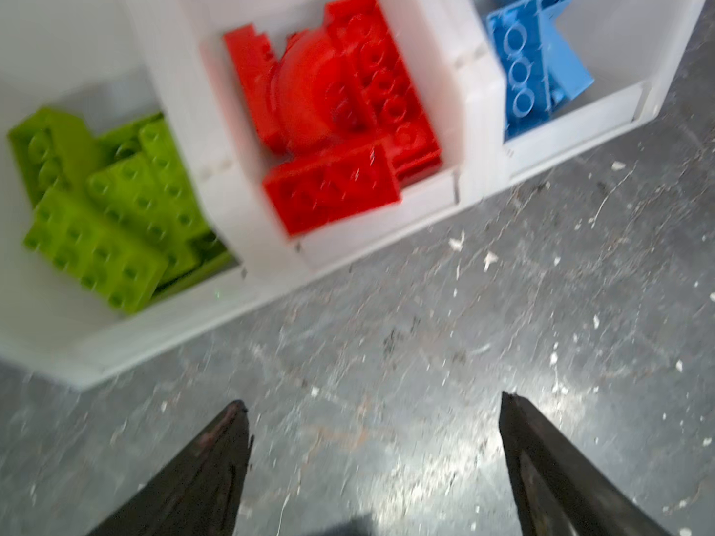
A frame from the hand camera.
1. Starting at the red studded plastic brick seen at [325, 187] and applying the offset to the lime green brick seen at [84, 244] twice, on which side of the lime green brick seen at [84, 244] do you land, right or left?
Left
2. If the photo were cut along a vertical line running between the lime green brick seen at [84, 244] and the red studded plastic brick seen at [325, 187], which piece would hold the red studded plastic brick seen at [325, 187], the right or left one?
Right
